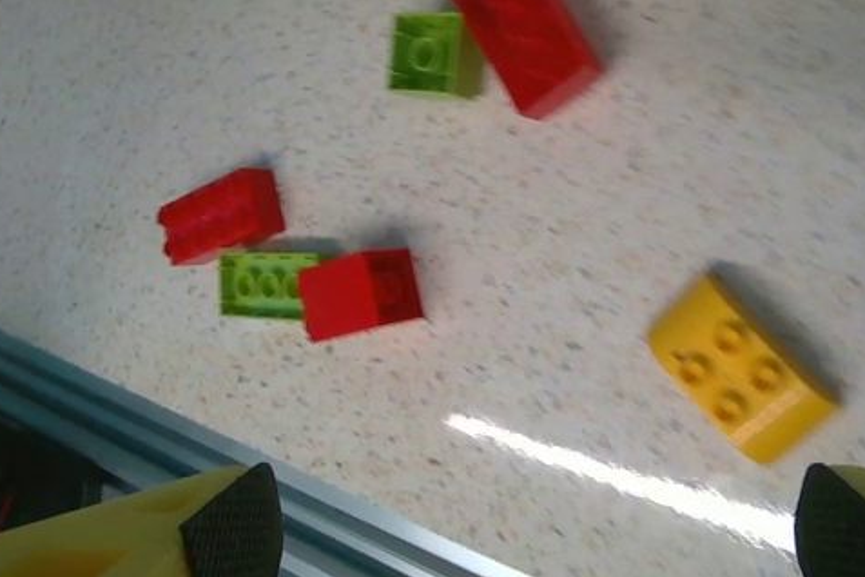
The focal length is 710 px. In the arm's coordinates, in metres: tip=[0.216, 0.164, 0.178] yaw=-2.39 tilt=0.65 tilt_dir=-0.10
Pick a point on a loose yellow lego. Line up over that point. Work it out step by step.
Loose yellow lego: pixel (742, 363)
Where the gripper would land: (746, 352)
Gap right in the picture ≈ -0.001 m
Gap up in the picture ≈ -0.004 m
Picture right, in the arm's axes = (cos(yaw), sin(yaw)) = (cos(-2.39), sin(-2.39)) = (-0.731, -0.683)
Picture up, in the arm's axes = (-sin(yaw), cos(yaw)) = (0.683, -0.731)
Move = gap right × picture right + gap up × picture up = -0.001 × (-0.731, -0.683) + (-0.004) × (0.683, -0.731) = (-0.002, 0.004) m
Goal = tip + move = (0.216, 0.164) + (-0.002, 0.004) = (0.214, 0.168) m
Length of the move = √((-0.002)² + 0.004²) = 0.004 m
Lined up already (within 0.02 m)? 0.004 < 0.02, so yes
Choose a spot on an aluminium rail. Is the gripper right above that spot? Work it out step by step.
Aluminium rail: pixel (124, 412)
Where the gripper would land: (746, 352)
Gap right in the picture ≈ -0.352 m
Gap up in the picture ≈ -0.059 m
Picture right, in the arm's axes = (cos(yaw), sin(yaw)) = (cos(-2.39), sin(-2.39)) = (-0.731, -0.683)
Picture up, in the arm's axes = (-sin(yaw), cos(yaw)) = (0.683, -0.731)
Move = gap right × picture right + gap up × picture up = -0.352 × (-0.731, -0.683) + (-0.059) × (0.683, -0.731) = (0.217, 0.284) m
Goal = tip + move = (0.216, 0.164) + (0.217, 0.284) = (0.433, 0.448) m
Length of the move = √(0.217² + 0.284²) = 0.357 m
Lined up (within 0.02 m)? 0.357 ≥ 0.02, so no
